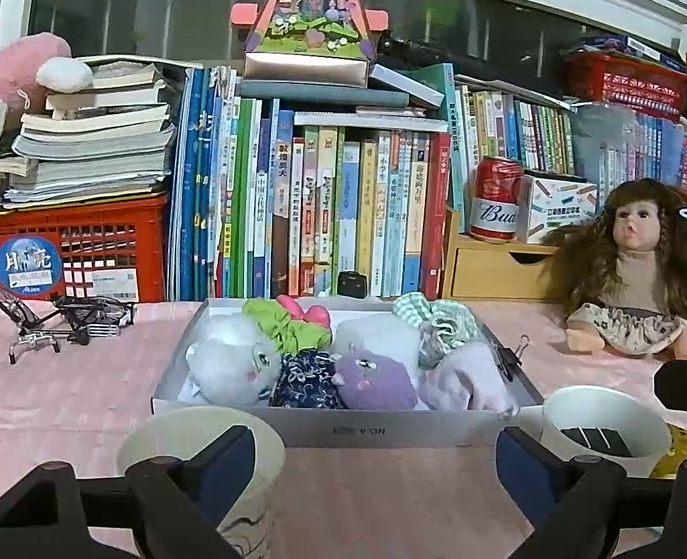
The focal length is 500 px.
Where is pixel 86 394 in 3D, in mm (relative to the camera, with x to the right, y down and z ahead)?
(-225, 95, 386)

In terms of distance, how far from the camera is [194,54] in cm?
80.3

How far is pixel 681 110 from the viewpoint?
690 millimetres

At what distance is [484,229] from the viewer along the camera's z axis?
2.161ft

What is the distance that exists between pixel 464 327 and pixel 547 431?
0.648ft

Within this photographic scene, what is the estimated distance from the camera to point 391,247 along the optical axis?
27.18 inches

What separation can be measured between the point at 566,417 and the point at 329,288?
458 millimetres

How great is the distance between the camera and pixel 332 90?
60.4cm

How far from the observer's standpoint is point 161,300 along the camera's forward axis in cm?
59.1

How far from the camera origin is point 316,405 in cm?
36.8

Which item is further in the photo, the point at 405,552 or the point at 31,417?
the point at 31,417

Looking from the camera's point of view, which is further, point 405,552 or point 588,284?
point 588,284

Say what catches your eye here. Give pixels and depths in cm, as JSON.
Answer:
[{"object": "purple plush", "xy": [376, 384], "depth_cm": 36.3}, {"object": "toy bicycle", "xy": [61, 323], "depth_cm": 50.4}, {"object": "red crate", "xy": [41, 253], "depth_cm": 54.6}, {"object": "white plush", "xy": [228, 360], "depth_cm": 37.8}, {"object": "doll", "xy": [637, 286], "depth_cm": 54.0}, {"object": "dark floral pouch", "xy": [309, 380], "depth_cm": 38.1}]

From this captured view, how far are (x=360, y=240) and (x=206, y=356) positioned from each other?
0.355m

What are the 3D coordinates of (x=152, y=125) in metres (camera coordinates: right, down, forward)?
(-0.219, -0.177, 0.525)

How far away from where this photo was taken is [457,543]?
261mm

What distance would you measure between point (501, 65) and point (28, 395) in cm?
92.7

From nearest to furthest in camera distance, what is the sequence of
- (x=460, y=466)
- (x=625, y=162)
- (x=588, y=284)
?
(x=460, y=466) < (x=588, y=284) < (x=625, y=162)
